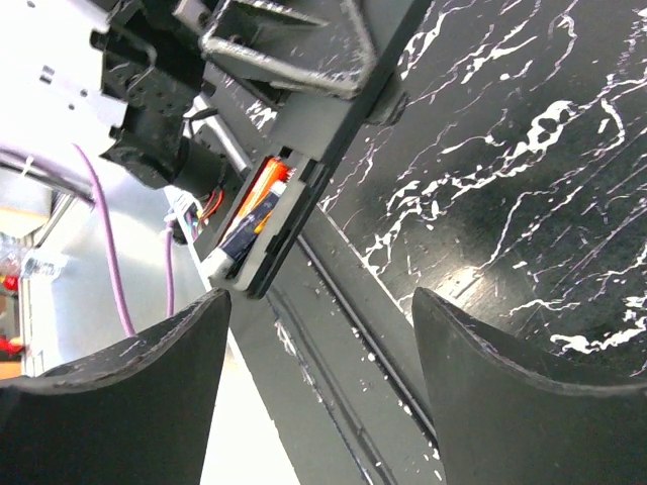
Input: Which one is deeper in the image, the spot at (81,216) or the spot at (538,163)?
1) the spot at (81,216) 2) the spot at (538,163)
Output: 1) the spot at (81,216)
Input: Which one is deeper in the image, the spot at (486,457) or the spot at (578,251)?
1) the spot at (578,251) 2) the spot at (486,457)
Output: 1) the spot at (578,251)
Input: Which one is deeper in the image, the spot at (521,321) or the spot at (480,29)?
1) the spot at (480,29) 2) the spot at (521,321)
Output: 1) the spot at (480,29)
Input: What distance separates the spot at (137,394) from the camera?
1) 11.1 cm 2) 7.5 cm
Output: 2) 7.5 cm
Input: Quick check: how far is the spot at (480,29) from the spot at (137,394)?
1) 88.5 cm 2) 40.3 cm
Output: 2) 40.3 cm
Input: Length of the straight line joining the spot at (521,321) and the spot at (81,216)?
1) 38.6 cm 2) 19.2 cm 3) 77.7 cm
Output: 3) 77.7 cm
